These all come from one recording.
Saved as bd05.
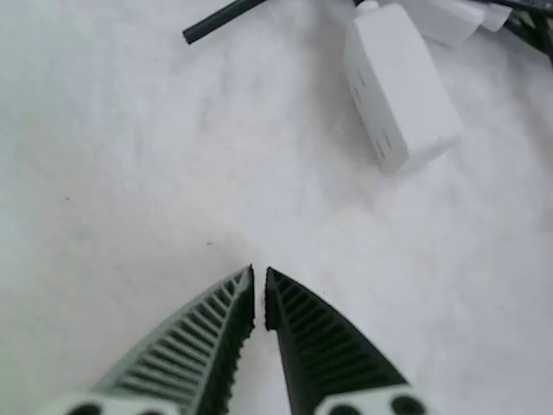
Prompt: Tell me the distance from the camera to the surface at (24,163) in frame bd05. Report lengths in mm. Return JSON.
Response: {"value_mm": 163}

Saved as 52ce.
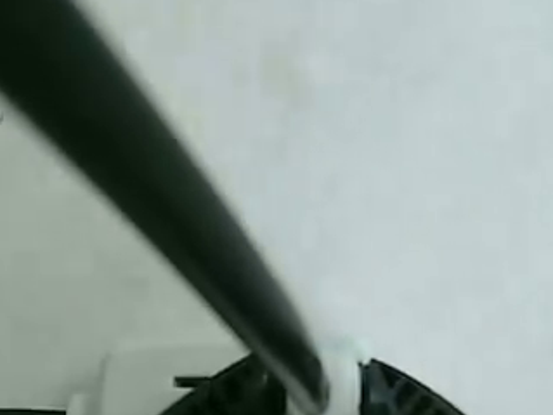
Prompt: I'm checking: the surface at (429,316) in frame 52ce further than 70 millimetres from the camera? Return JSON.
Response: {"value": true}

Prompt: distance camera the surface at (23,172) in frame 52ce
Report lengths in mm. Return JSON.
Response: {"value_mm": 172}

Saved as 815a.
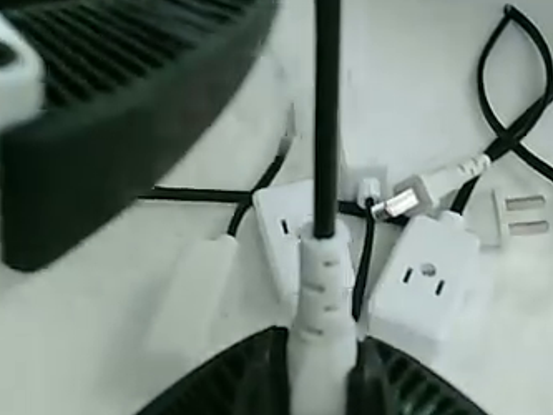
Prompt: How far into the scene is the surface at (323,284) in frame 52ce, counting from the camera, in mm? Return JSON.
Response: {"value_mm": 166}

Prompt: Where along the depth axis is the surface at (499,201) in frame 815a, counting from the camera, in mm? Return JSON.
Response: {"value_mm": 304}

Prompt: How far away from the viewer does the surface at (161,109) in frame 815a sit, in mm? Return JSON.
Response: {"value_mm": 101}

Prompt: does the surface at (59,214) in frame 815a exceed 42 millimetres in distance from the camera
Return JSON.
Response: {"value": true}

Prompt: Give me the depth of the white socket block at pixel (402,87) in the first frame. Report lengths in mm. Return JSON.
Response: {"value_mm": 137}

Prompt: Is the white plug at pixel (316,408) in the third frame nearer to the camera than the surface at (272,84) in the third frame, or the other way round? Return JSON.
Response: {"value": "white plug at pixel (316,408) in the third frame"}

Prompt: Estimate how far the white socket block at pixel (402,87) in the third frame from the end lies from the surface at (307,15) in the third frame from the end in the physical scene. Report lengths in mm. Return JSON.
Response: {"value_mm": 57}

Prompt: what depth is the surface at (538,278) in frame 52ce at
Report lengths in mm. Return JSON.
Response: {"value_mm": 167}

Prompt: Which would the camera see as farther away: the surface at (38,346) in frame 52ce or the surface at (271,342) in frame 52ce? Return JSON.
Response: {"value": "surface at (38,346) in frame 52ce"}

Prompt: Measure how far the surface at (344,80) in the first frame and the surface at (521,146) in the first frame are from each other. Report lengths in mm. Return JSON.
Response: {"value_mm": 74}

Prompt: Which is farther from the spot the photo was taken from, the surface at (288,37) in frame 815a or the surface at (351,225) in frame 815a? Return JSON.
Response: {"value": "surface at (288,37) in frame 815a"}

